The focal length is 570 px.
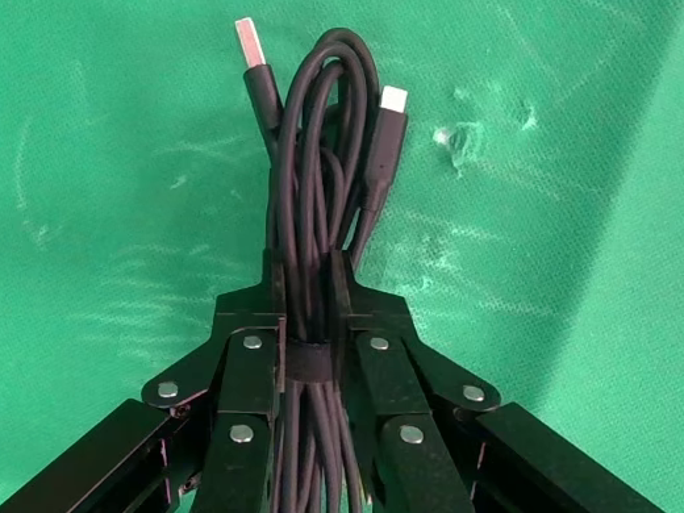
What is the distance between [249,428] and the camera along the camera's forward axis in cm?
9.5

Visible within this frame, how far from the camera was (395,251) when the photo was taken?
179 mm

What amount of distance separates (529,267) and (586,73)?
5.9cm

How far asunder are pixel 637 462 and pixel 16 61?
23.2 centimetres

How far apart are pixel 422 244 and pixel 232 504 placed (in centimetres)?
11.4

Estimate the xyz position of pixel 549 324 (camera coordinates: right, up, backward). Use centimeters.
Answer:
(6.3, -2.1, -18.5)

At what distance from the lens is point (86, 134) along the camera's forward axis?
168 mm

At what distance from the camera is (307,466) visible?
156 millimetres

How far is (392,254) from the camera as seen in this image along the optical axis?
0.179 meters

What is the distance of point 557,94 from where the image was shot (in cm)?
17.5

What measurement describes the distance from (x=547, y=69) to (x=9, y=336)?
186 mm

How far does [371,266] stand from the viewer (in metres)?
0.179

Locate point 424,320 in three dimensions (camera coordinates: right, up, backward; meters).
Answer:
(0.025, -0.020, -0.183)

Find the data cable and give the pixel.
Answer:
(320, 175)

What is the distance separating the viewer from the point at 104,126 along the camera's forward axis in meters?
0.168
